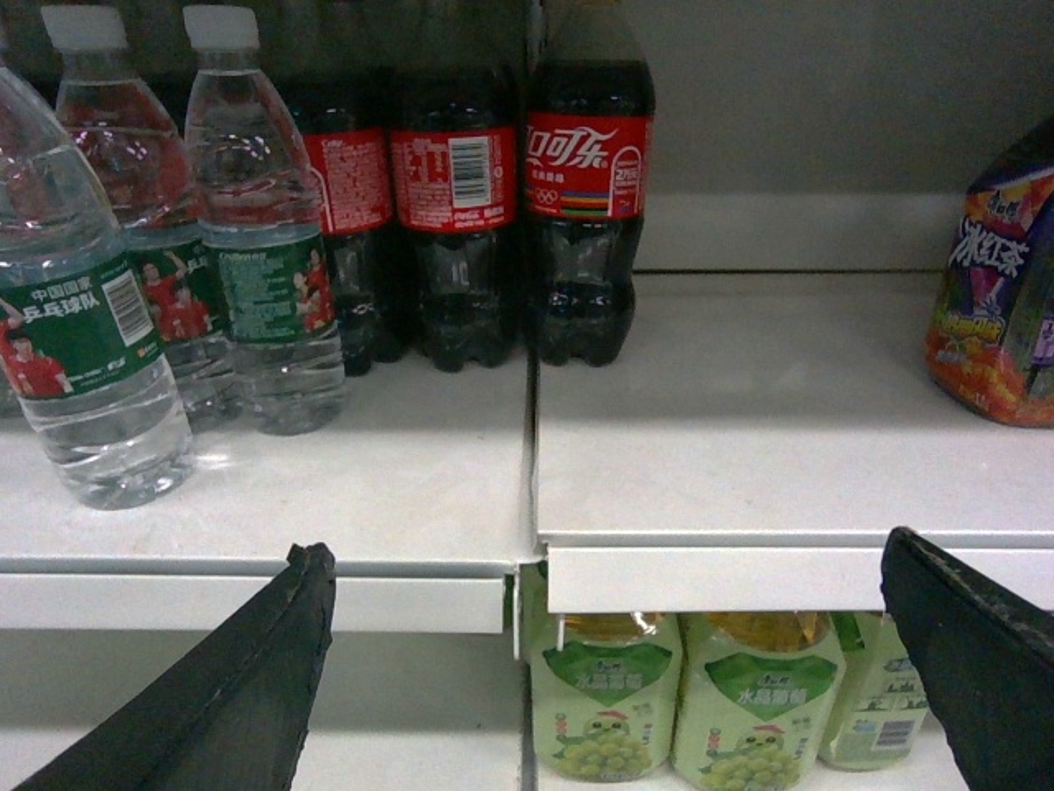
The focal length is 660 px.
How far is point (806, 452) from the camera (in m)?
0.368
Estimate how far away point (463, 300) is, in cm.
43.6
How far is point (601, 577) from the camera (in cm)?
30.8
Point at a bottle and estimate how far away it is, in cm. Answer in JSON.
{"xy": [590, 91], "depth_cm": 36.9}
